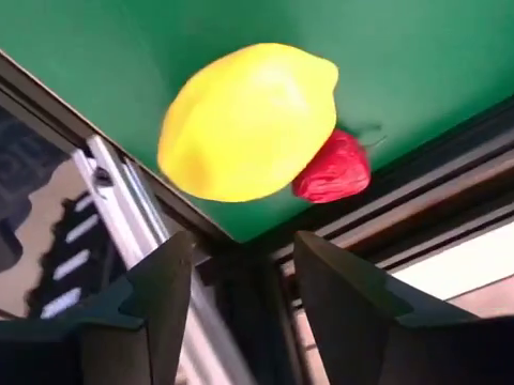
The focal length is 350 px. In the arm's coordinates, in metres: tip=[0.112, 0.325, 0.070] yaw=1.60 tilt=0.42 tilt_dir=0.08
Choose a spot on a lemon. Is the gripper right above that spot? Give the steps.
Lemon: pixel (247, 120)
Where the gripper would land: (247, 180)
Gap right in the image ~ 0.000 m
Gap up in the image ~ 0.023 m
Image right, in the arm's axes = (cos(yaw), sin(yaw)) = (cos(1.60), sin(1.60)) = (-0.029, 1.000)
Image up, in the arm's axes = (-sin(yaw), cos(yaw)) = (-1.000, -0.029)
Move = gap right * image right + gap up * image up = 0.000 * (-0.029, 1.000) + 0.023 * (-1.000, -0.029) = (-0.023, -0.001) m
Target = tip + move = (0.112, 0.325) + (-0.023, -0.001) = (0.089, 0.324) m
Distance to move = sqrt((-0.023)**2 + (-0.001)**2) = 0.023 m
Lined up (within 0.02 m)? 0.023 >= 0.02, so no
